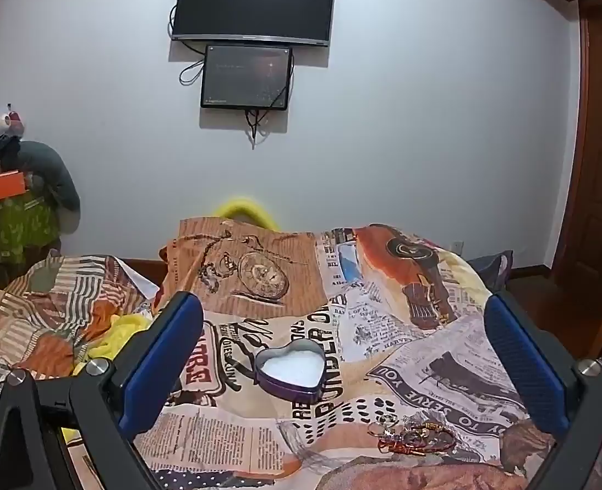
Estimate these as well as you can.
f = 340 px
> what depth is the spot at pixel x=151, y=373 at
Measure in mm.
Around 81 mm.
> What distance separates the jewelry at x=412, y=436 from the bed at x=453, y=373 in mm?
Around 163 mm.
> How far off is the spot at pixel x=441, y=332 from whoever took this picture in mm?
Around 551 mm.
